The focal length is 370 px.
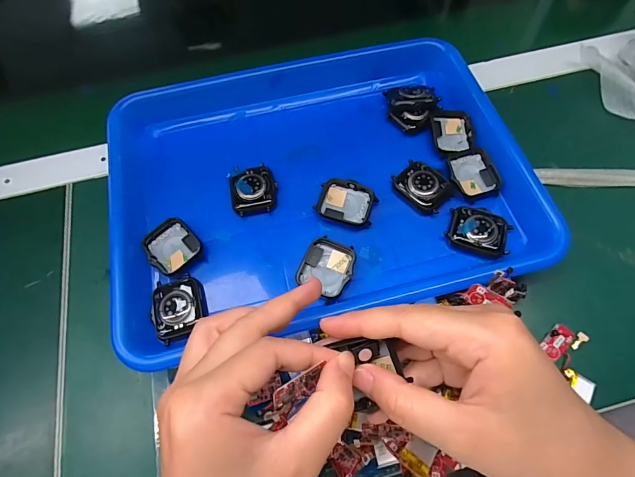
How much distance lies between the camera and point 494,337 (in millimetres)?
152

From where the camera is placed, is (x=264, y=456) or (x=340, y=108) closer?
(x=264, y=456)

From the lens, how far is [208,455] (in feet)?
0.452

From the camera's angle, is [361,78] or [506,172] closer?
[506,172]

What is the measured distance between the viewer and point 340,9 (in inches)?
81.52

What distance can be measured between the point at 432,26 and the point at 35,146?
1.788m

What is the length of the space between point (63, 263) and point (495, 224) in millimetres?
350

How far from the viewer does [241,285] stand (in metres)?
0.279

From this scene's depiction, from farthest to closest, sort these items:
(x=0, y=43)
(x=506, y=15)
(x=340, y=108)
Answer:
(x=506, y=15) → (x=0, y=43) → (x=340, y=108)

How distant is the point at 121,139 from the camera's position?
313 millimetres

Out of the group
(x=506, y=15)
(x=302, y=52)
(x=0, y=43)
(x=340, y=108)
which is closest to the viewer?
(x=340, y=108)

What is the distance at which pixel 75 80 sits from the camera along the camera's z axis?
5.010ft

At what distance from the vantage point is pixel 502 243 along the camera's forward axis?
0.926 ft

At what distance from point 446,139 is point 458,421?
0.804 feet

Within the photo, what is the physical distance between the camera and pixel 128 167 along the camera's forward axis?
0.993ft

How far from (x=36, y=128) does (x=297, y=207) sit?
1456 mm

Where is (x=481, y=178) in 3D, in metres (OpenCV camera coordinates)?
(0.139, -0.051, 0.312)

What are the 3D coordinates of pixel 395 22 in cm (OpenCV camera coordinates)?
(43.3, -120.0, 205.3)

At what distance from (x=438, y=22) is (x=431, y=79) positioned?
5.557 feet

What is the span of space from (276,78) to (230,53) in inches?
74.72

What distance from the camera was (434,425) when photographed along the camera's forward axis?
15.9 centimetres

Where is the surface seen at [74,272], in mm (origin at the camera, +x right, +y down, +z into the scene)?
(-207, 29, 314)

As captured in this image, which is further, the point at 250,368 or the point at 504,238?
the point at 504,238
